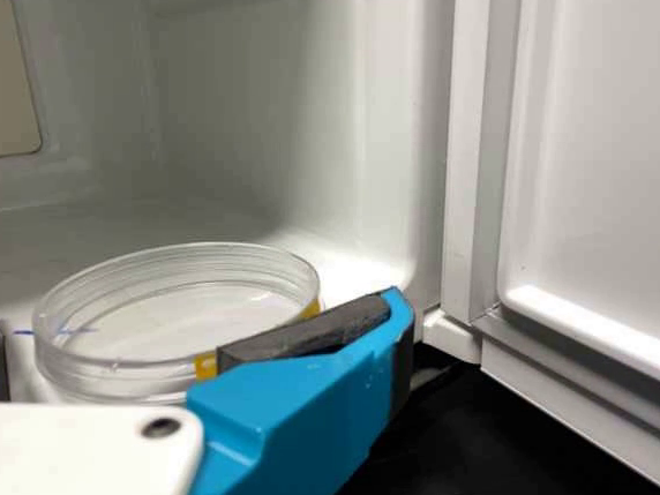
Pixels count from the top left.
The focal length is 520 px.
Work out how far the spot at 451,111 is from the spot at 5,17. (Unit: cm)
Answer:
28.9
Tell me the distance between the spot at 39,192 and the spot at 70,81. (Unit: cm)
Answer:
7.8
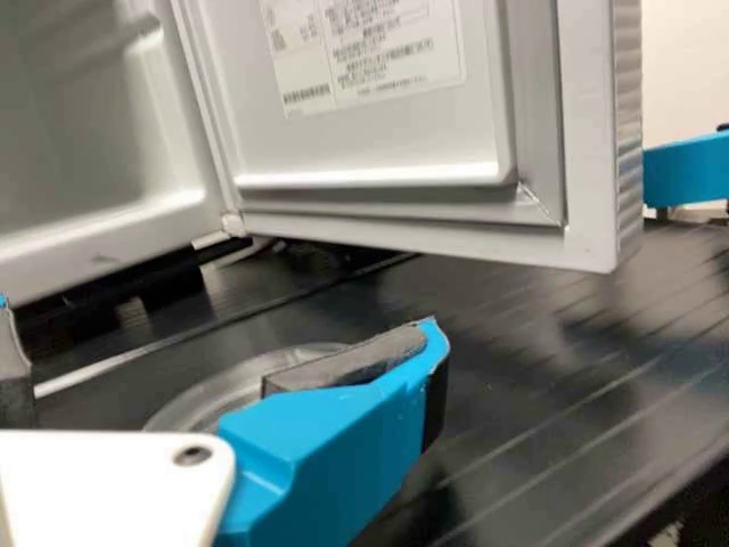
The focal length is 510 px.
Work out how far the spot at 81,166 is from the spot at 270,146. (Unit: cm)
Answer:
30.5
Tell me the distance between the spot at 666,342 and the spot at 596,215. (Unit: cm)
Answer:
6.9
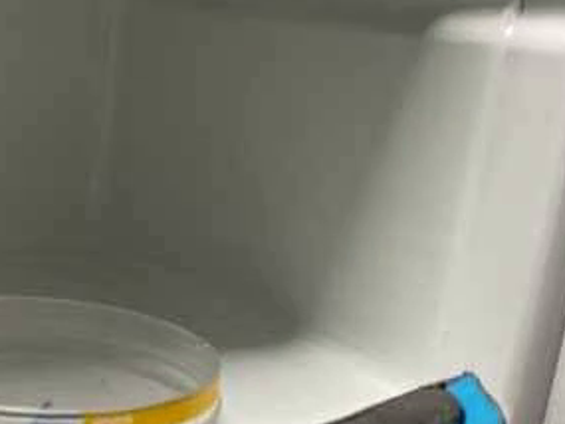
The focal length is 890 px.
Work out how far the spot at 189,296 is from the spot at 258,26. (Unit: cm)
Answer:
11.5
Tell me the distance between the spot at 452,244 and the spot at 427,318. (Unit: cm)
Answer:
2.7
